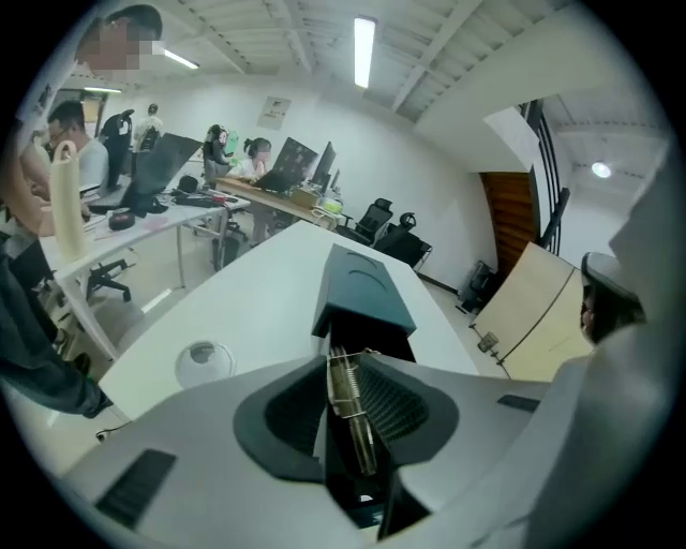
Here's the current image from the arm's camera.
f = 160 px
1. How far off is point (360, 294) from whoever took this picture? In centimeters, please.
Its depth is about 25.7 centimeters.
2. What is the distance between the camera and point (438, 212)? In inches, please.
Close to 129.2 inches.
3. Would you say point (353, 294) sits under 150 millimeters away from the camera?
No.
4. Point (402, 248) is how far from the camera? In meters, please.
That's 3.135 meters.
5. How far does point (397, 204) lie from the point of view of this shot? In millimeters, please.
Estimated at 3193 millimeters.
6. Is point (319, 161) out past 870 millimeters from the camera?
Yes.
